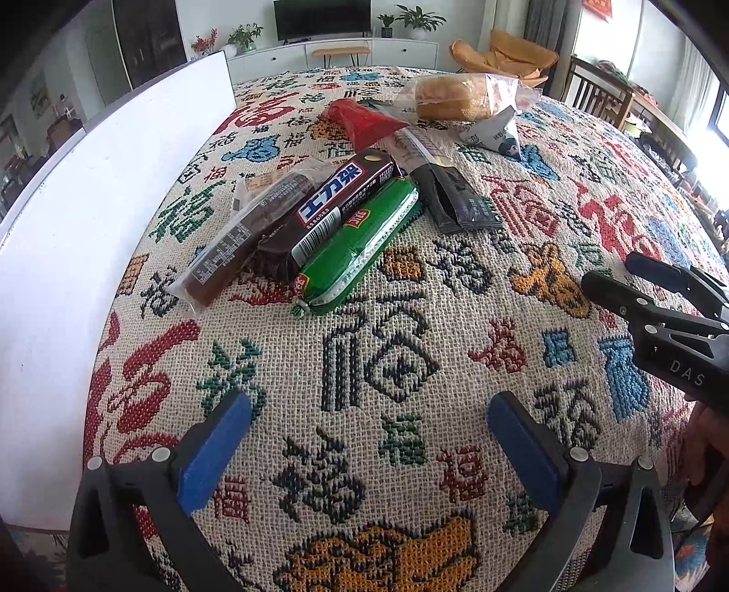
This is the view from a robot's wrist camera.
**Can you estimate how far point <540, 459> is from point <353, 375> (millimeters)?**
81

**Can you estimate how far point <402, 517> is from point <495, 481> (millimeters)?**
41

**Can you estimate how far point <477, 238> is from point <315, 321> (millimeters)?**
106

**Which object lies further away from the lens, point <540, 459> or point <315, 321>?**
point <315, 321>

**In terms of depth, which comes first from the camera: point <477, 238> or point <353, 375>?**
point <353, 375>

**What's the z-distance of point <402, 517> from the camera (millimeters)?**
88

**What is the depth value of point <572, 247> (millimeters)?**
156

